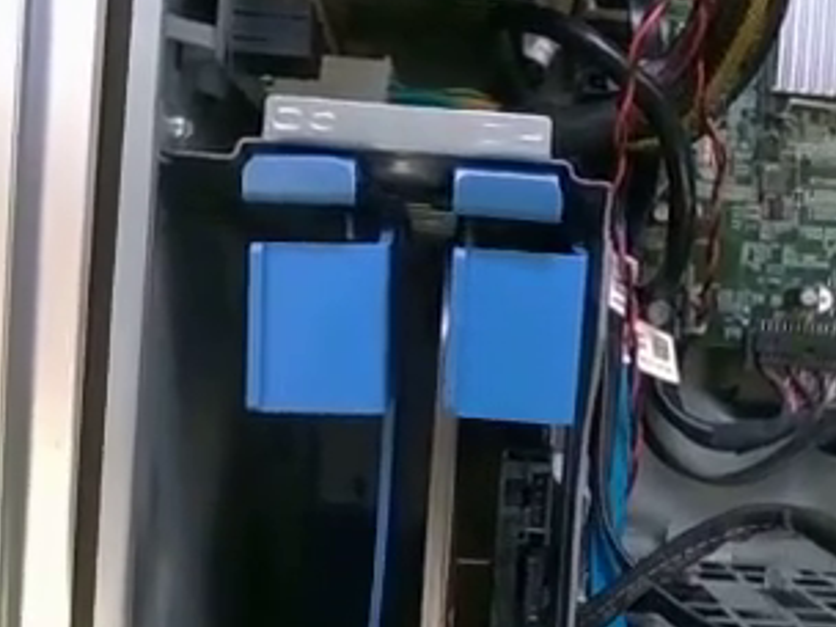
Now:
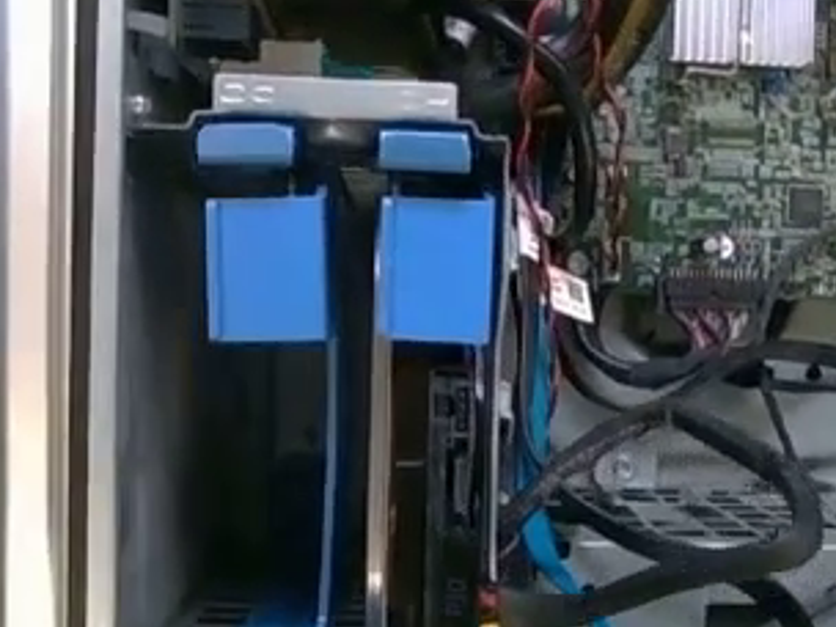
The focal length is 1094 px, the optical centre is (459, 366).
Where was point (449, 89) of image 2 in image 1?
[542, 123]
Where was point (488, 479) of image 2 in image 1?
[565, 578]
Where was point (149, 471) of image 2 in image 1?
[173, 543]
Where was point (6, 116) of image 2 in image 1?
[44, 126]
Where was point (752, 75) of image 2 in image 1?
out of view
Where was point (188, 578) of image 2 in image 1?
out of view
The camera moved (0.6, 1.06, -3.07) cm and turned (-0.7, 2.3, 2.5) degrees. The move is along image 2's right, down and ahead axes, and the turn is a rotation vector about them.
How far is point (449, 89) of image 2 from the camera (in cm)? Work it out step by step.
Same point in image 1: (542, 123)
Lens distortion: small
Corrected for the turn = (542, 123) rotated by (0.7, -2.3, -2.5) degrees = (487, 107)
Shift in x = 487 − 449 = 38 px
Pixels from centre = 487 − 459 = 28 px
Depth = (focal length × move right − pixels from centre × move ahead) ÷ shift = (1094 × 0.6 − 28 × (-3.07)) ÷ 38 = (656.4 − (-85.96)) ÷ 38 = 742.36 ÷ 38 = 19.5 cm
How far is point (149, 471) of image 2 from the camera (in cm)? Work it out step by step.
Same point in image 1: (173, 543)
Lens distortion: small
Corrected for the turn = (173, 543) rotated by (0.7, -2.3, -2.5) degrees = (134, 545)
Shift in y = 545 − 471 = 74 px
Pixels from centre = 545 − 366 = 179 px
Depth = (focal length × move down − pixels from centre × move ahead) ÷ shift = (1094 × 1.06 − 179 × (-3.07)) ÷ 74 = (1159.64 − (-549.53)) ÷ 74 = 1709.17 ÷ 74 = 23.1 cm
